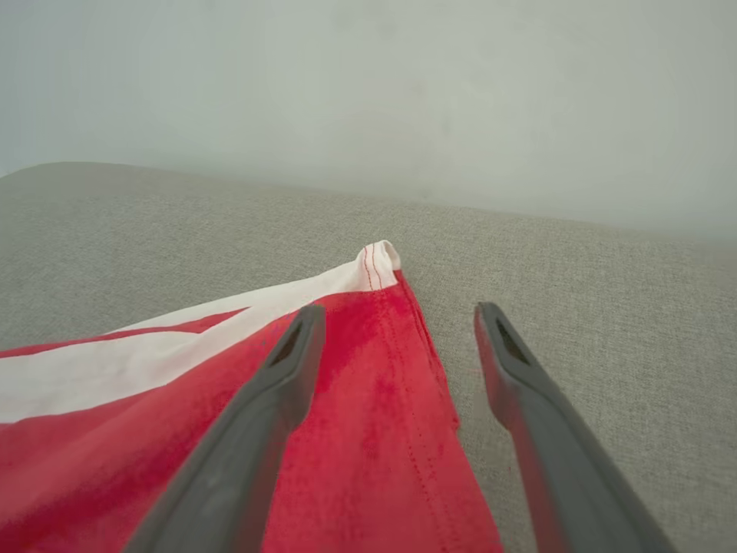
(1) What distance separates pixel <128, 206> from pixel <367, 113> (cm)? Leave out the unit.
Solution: 24.3
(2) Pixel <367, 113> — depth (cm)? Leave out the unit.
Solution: 40.7
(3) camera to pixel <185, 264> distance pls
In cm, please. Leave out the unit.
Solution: 27.8
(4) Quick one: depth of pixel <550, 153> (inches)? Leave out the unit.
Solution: 14.1
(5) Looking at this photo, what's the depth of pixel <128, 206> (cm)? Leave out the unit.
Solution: 35.0
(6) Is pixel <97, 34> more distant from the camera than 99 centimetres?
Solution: no
